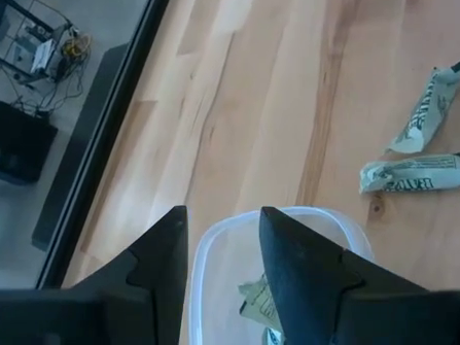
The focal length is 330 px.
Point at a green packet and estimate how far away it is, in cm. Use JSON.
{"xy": [412, 140], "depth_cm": 17.0}
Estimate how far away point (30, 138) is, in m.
2.422
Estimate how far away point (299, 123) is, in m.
0.235
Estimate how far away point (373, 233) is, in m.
0.180
